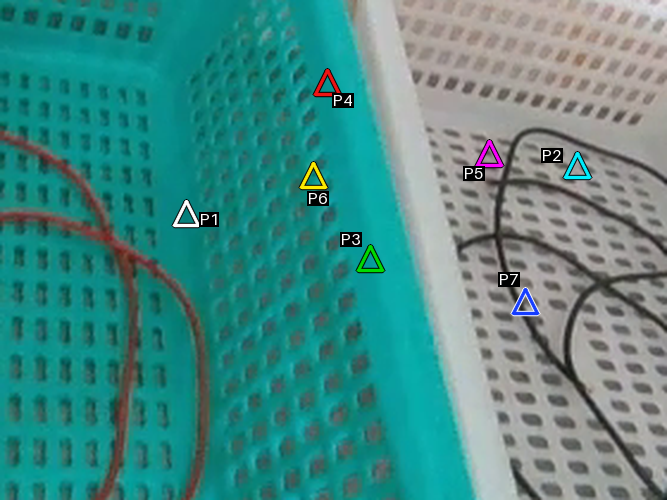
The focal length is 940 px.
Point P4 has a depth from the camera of 329 mm.
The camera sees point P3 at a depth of 292 mm.
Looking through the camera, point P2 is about 515 mm away.
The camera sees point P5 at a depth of 491 mm.
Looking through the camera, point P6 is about 325 mm away.
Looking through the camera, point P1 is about 387 mm away.
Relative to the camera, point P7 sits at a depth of 448 mm.
